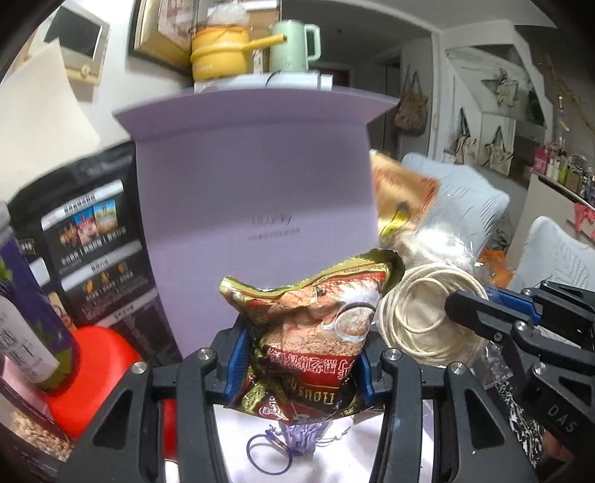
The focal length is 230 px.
depth reading for the spot at (322, 176) (cm): 19.9
camera range to the spot at (327, 347) (cm): 7.1
the spot at (476, 234) vs the spot at (171, 347) nearer camera: spot at (171, 347)
the spot at (261, 369) depth (cm): 8.1
the spot at (413, 88) distance from viewpoint (cm): 153.3
camera range to the spot at (313, 149) (cm): 19.2
range the spot at (261, 369) to the spot at (171, 347) (cm): 18.1
